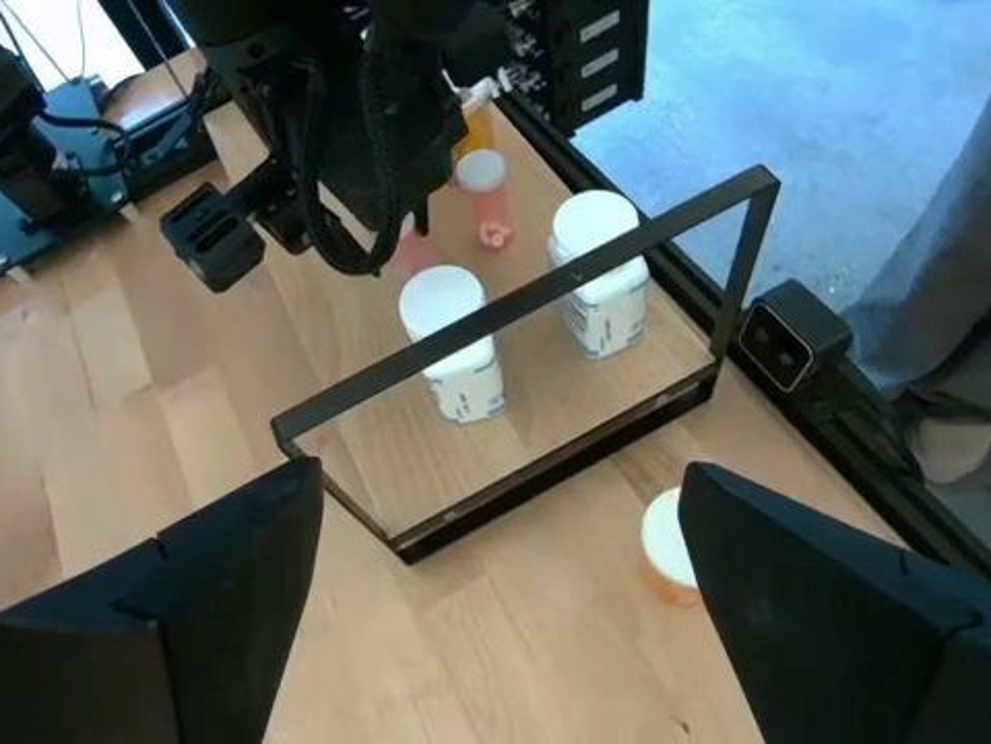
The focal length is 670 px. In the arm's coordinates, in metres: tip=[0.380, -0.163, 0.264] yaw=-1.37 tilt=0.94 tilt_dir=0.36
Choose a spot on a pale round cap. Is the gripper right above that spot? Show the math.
Pale round cap: pixel (659, 534)
Going straight down, the gripper lands at: (577, 704)
Error right in the image ≈ 0.046 m
Error up in the image ≈ 0.060 m
Image right, in the arm's axes = (cos(yaw), sin(yaw)) = (cos(-1.37), sin(-1.37)) = (0.199, -0.980)
Image up, in the arm's axes = (-sin(yaw), cos(yaw)) = (0.980, 0.199)
Move = error right * image right + error up * image up = 0.046 * (0.199, -0.980) + 0.060 * (0.980, 0.199) = (0.068, -0.033) m
Goal = tip + move = (0.380, -0.163) + (0.068, -0.033) = (0.448, -0.196) m
Distance to move = sqrt(0.068^2 + (-0.033)^2) = 0.076 m
Lined up (within 0.02 m)? 0.076 >= 0.02, so no
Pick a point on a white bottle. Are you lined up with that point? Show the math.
White bottle: pixel (605, 306)
Going straight down, the gripper lands at: (577, 704)
Error right in the image ≈ 0.035 m
Error up in the image ≈ 0.162 m
Image right, in the arm's axes = (cos(yaw), sin(yaw)) = (cos(-1.37), sin(-1.37)) = (0.199, -0.980)
Image up, in the arm's axes = (-sin(yaw), cos(yaw)) = (0.980, 0.199)
Move = error right * image right + error up * image up = 0.035 * (0.199, -0.980) + 0.162 * (0.980, 0.199) = (0.166, -0.002) m
Goal = tip + move = (0.380, -0.163) + (0.166, -0.002) = (0.546, -0.165) m
Distance to move = sqrt(0.166^2 + (-0.002)^2) = 0.166 m
Lined up (within 0.02 m)? 0.166 >= 0.02, so no
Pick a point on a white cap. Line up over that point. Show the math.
White cap: pixel (482, 168)
Going straight down, the gripper lands at: (577, 704)
Error right in the image ≈ -0.021 m
Error up in the image ≈ 0.255 m
Image right, in the arm's axes = (cos(yaw), sin(yaw)) = (cos(-1.37), sin(-1.37)) = (0.199, -0.980)
Image up, in the arm's axes = (-sin(yaw), cos(yaw)) = (0.980, 0.199)
Move = error right * image right + error up * image up = -0.021 * (0.199, -0.980) + 0.255 * (0.980, 0.199) = (0.246, 0.071) m
Goal = tip + move = (0.380, -0.163) + (0.246, 0.071) = (0.626, -0.092) m
Distance to move = sqrt(0.246^2 + 0.071^2) = 0.256 m
Lined up already (within 0.02 m)? 0.256 >= 0.02, so no
